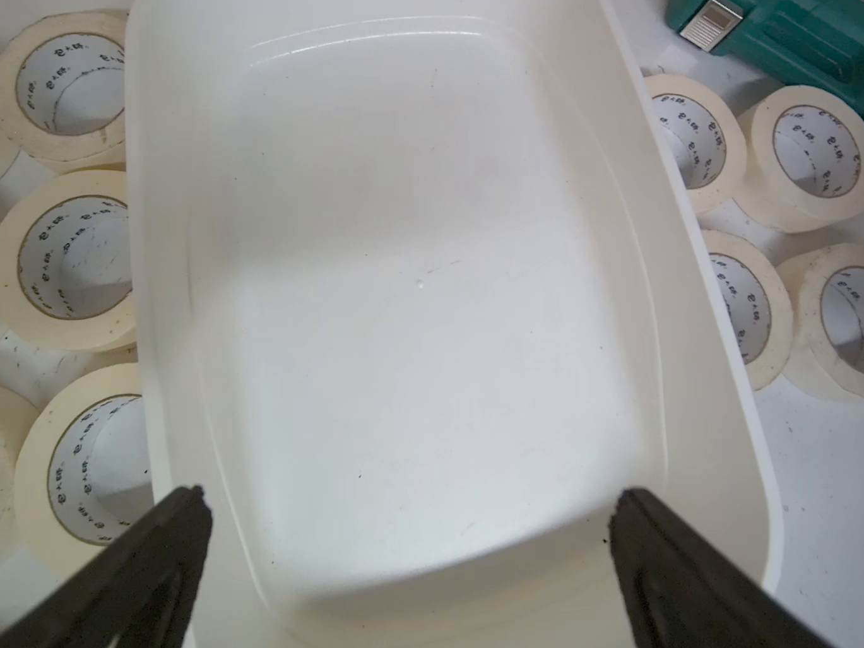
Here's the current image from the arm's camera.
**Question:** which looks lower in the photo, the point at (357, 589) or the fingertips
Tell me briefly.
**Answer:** In the photo, the point at (357, 589) appears lower than the fingertips.

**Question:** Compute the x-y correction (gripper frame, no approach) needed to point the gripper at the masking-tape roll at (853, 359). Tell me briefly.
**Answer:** You'd move 14.1 in right and 5.0 in down.

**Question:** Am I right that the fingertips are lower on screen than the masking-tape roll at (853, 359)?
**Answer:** Yes.

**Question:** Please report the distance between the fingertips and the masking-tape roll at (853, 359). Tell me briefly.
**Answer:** The masking-tape roll at (853, 359) is 17.1 in away.

